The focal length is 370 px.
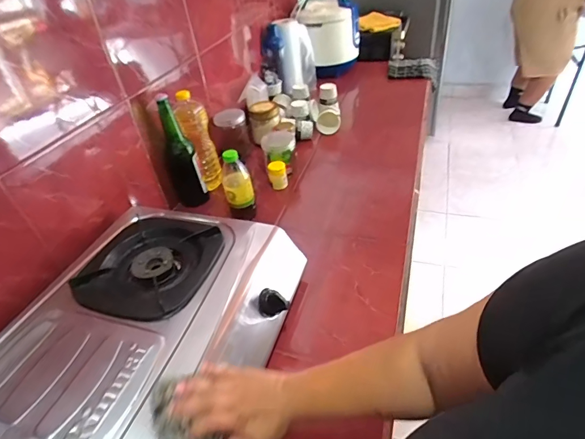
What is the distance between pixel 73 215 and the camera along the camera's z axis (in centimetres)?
69.5

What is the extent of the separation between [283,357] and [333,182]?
58.6 centimetres

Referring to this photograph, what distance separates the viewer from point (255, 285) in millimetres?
637

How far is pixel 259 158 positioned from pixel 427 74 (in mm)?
852

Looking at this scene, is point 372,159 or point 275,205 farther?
point 372,159

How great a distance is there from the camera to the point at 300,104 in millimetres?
1237

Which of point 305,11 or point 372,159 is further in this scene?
point 305,11

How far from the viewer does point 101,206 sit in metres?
0.76

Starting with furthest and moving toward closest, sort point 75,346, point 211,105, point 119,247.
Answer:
point 211,105 → point 119,247 → point 75,346

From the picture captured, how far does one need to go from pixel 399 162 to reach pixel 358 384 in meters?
0.86

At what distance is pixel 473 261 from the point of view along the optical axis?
6.885 feet

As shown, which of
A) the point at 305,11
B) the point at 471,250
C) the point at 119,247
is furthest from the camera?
the point at 471,250

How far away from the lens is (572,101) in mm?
2275

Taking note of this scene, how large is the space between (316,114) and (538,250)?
174.9 centimetres

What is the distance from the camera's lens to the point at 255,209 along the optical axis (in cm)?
93.4

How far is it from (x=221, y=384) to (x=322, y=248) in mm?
417

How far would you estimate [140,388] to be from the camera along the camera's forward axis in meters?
0.47

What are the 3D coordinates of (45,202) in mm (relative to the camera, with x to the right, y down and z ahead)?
(-424, -29, 636)

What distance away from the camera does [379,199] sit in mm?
995

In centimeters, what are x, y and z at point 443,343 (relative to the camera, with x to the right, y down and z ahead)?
(14.5, 11.9, 35.8)

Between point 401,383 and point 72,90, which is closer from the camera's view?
point 401,383

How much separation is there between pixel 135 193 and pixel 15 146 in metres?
1.09

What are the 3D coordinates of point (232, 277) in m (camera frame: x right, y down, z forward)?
(-0.100, 0.097, 0.624)
